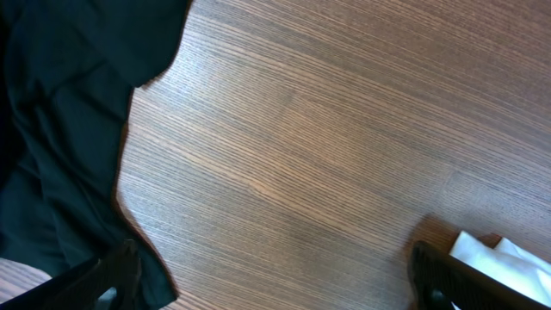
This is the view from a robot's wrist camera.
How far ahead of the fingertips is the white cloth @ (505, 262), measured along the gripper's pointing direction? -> The white cloth @ (505, 262): 13 cm.
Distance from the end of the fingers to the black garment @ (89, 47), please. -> Around 24 cm to the black garment @ (89, 47).
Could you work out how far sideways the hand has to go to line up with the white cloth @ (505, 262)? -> My estimate is 22 cm right.
